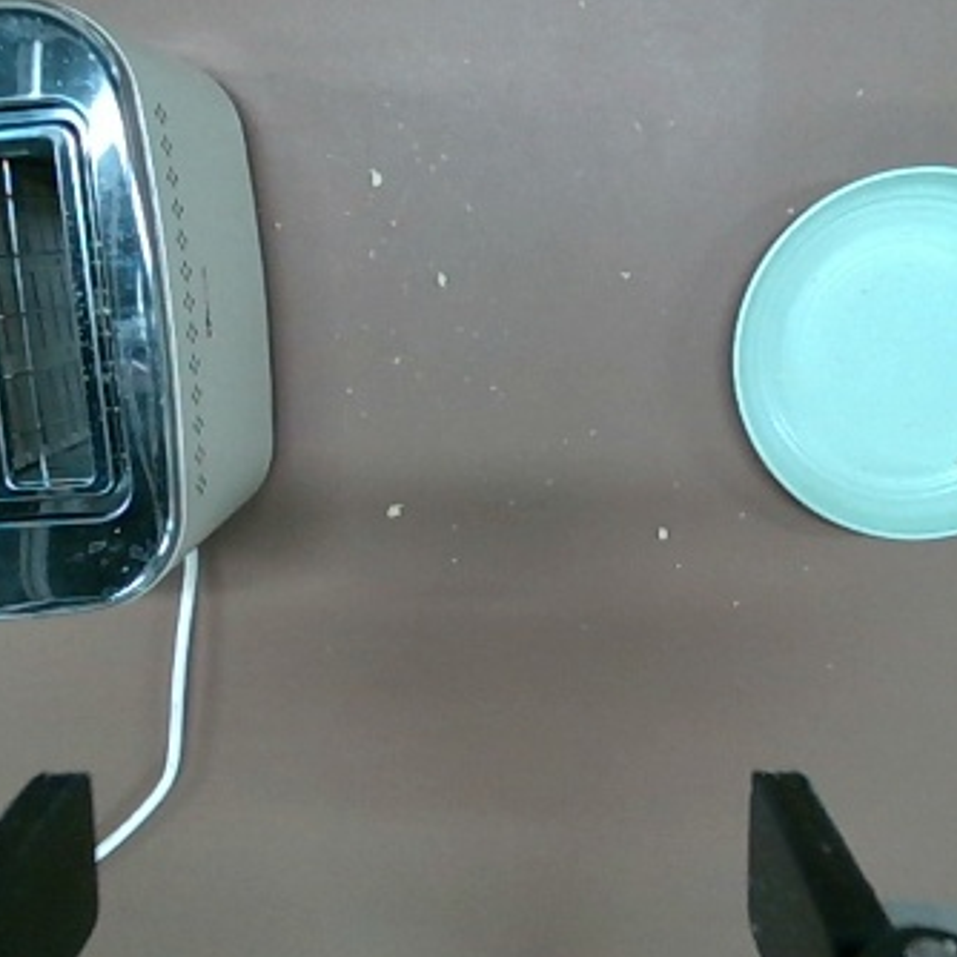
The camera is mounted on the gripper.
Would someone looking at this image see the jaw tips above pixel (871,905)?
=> Yes.
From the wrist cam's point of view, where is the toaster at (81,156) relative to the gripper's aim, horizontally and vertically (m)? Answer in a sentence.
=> Move the gripper 0.151 m to the left and 0.124 m up.
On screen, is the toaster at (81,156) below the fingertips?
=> No.
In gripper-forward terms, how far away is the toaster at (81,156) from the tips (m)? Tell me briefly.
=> 0.277 m from the fingertips.
